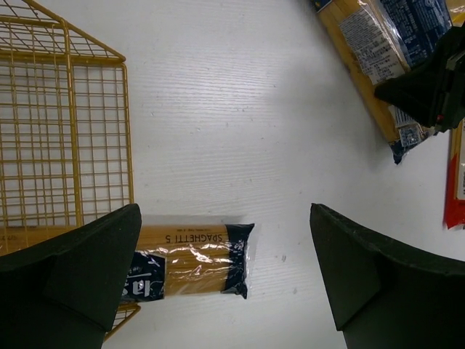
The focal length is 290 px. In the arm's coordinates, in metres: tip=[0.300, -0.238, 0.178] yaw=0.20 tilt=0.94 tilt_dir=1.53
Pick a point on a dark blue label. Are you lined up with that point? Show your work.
Dark blue label: at (422, 21)
Where the gripper would land if lowered straight down: (182, 195)
Error right in the image: about 0.298 m
Error up in the image: about 0.217 m
Image right, in the arm's axes = (cos(yaw), sin(yaw)) = (cos(0.20), sin(0.20)) = (0.980, 0.199)
Image up, in the arm's axes = (-sin(yaw), cos(yaw)) = (-0.199, 0.980)
Move = error right * image right + error up * image up = 0.298 * (0.980, 0.199) + 0.217 * (-0.199, 0.980) = (0.249, 0.272) m
Target = tip + move = (0.300, -0.238) + (0.249, 0.272) = (0.549, 0.034) m
Distance to move = sqrt(0.249^2 + 0.272^2) = 0.369 m
Lined up (within 0.02 m)? 0.369 >= 0.02, so no
